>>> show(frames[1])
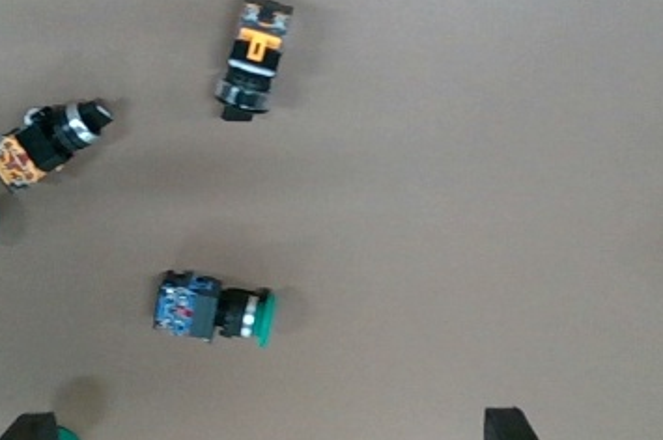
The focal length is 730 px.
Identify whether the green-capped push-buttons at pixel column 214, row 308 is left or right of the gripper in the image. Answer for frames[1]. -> left
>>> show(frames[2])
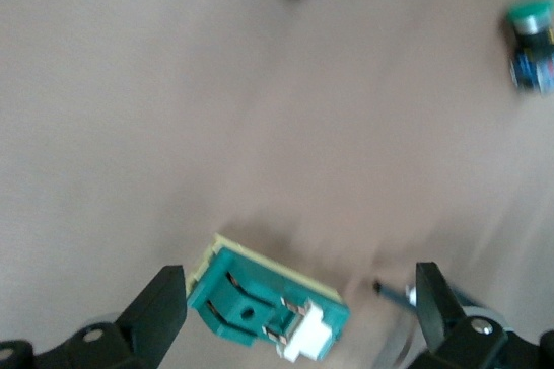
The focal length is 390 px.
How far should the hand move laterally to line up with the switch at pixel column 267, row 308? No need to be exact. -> 27mm left
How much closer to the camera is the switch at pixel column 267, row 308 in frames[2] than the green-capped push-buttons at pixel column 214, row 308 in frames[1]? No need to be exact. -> 226mm
